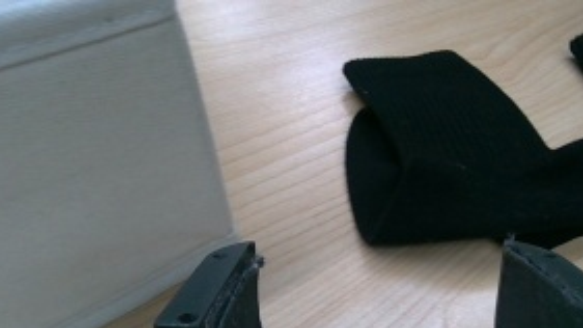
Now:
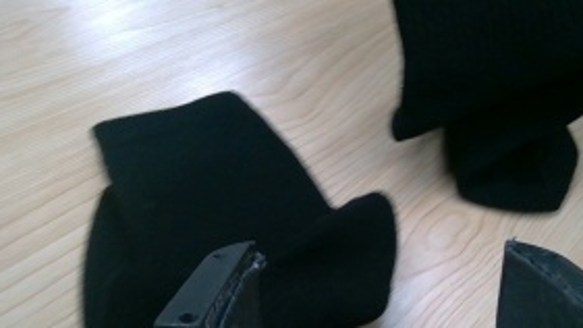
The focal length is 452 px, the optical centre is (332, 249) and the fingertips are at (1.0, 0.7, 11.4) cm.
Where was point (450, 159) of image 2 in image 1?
out of view
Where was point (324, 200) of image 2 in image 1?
[543, 141]
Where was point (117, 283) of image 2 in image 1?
[381, 176]
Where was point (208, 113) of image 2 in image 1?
[437, 63]
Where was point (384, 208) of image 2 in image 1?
out of view
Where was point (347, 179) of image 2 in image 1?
[555, 132]
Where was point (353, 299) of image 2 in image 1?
out of view
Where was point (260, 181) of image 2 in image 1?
[490, 118]
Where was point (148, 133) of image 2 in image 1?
[390, 73]
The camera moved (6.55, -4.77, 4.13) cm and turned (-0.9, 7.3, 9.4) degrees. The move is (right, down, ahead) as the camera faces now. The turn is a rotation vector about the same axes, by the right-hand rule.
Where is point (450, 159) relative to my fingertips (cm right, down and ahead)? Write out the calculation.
Match in image 1: out of view, so can't triangulate
Depth ~ 20.8 cm
Right of the camera = (x - centre x) * depth / focal length = (450 - 332) * 20.8 / 452 = 5.4 cm
Down from the camera = (y - centre y) * depth / focal length = (159 - 249) * 20.8 / 452 = -4.1 cm
From the fingertips = (right, down, depth) - fingertips = (5.4, -4.1, 20.8) - (1.0, 0.7, 11.4) = (4.4, -4.8, 9.4) cm
Would the fingertips close on that exact spot? no
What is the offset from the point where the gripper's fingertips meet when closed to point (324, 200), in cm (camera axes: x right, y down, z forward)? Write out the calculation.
Match in image 1: (543, 141)
Lens distortion: small
Without the rotation = (543, 141) rotated by (0.9, -7.3, -9.4) degrees = (458, 112)
Shift in x = 458 - 324 = 134 px
Pixels from centre = 458 - 332 = 126 px
Depth = (focal length * move right - pixels from centre * move ahead) / shift = (452 * 6.55 - 126 * 4.13) / 134 = (2960.6 - 520.38) / 134 = 2440.22 / 134 = 18.2 cm
Right of the camera = (x - centre x) * depth / focal length = (324 - 332) * 18.2 / 452 = -0.3 cm
Down from the camera = (y - centre y) * depth / focal length = (200 - 249) * 18.2 / 452 = -2.0 cm
From the fingertips = (right, down, depth) - fingertips = (-0.3, -2.0, 18.2) - (1.0, 0.7, 11.4) = (-1.3, -2.7, 6.8) cm
Would the fingertips close on that exact spot? no
